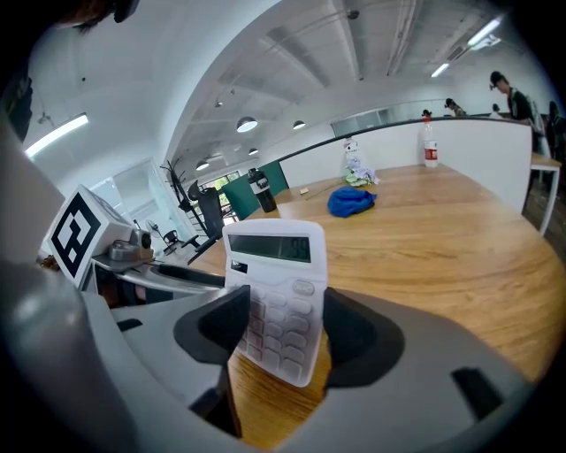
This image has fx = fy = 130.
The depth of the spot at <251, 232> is 10.4 cm.
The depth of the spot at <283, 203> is 66.2 cm.
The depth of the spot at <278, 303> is 9.1 cm.
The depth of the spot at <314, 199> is 54.2 cm.
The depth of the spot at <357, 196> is 32.8 cm.
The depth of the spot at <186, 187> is 438.5 cm.
